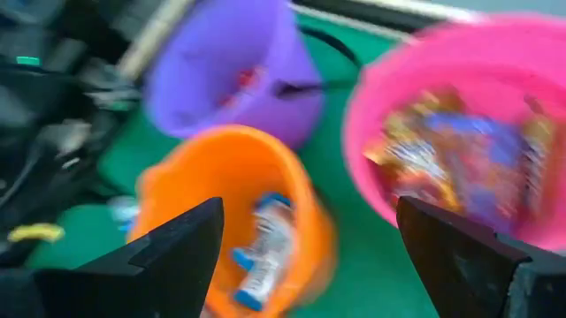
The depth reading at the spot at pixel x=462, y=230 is 76 mm.
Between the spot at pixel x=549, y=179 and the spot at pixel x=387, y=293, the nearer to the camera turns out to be the spot at pixel x=549, y=179.
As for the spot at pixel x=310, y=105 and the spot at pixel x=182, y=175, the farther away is the spot at pixel x=310, y=105.
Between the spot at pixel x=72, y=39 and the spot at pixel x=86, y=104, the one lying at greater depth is the spot at pixel x=72, y=39.
